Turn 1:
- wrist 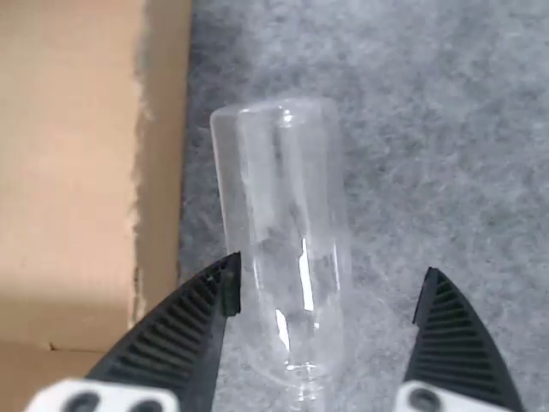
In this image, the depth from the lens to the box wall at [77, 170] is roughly 163 mm.
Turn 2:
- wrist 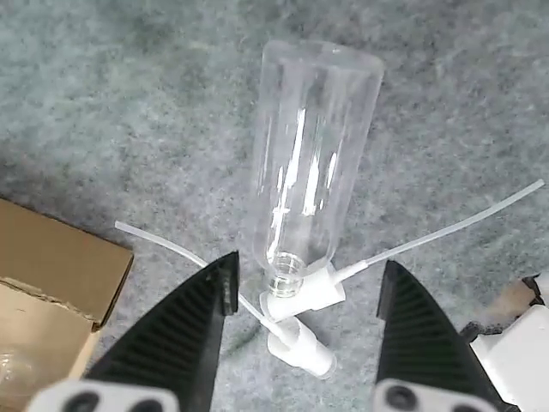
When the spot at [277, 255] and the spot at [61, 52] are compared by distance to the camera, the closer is the spot at [61, 52].
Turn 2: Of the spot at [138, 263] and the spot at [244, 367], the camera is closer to the spot at [138, 263].
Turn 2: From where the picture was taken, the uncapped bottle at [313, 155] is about 181 mm away.
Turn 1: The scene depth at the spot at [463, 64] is 159 mm.
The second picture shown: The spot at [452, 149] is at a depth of 181 mm.
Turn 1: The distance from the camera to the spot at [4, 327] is 165 mm.
